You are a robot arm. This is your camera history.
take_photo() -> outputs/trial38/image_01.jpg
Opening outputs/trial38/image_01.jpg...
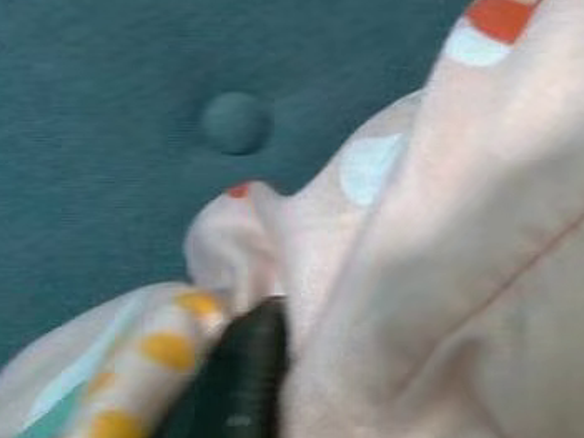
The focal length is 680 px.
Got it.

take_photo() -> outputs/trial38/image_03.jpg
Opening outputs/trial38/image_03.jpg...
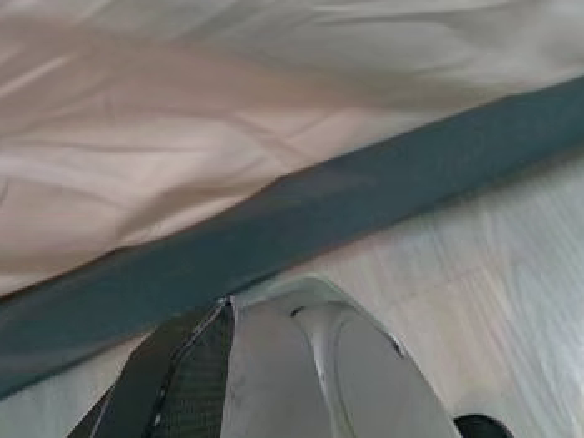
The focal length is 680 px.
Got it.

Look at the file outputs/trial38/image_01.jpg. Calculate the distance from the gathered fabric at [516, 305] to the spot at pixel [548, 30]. 4.3 centimeters
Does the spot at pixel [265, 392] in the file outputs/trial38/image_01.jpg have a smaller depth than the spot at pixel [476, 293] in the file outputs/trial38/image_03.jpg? Yes
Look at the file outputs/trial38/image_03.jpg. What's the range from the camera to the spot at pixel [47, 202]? 30.9 centimeters
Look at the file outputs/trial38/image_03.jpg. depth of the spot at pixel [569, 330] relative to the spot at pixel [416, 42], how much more 24.9 centimeters
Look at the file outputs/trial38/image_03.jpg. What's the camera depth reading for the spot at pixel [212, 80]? 27.3 centimeters
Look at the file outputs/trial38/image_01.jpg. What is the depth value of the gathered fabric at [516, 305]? 6.8 centimeters
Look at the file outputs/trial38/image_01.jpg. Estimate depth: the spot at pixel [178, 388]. 9.0 centimeters
